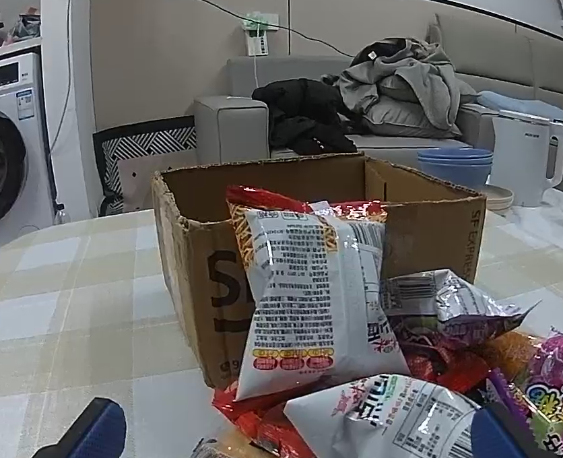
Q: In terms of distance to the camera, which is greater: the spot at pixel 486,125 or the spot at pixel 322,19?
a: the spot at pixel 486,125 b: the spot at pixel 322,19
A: b
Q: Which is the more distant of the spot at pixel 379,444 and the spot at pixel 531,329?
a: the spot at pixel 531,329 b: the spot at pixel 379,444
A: a
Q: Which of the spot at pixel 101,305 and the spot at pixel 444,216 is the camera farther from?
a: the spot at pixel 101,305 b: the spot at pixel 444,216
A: a
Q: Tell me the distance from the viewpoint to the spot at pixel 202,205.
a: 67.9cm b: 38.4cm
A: b
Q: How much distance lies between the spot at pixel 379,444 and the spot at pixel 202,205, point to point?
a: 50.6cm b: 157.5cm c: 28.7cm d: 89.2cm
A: c
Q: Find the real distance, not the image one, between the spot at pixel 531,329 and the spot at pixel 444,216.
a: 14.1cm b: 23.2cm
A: a
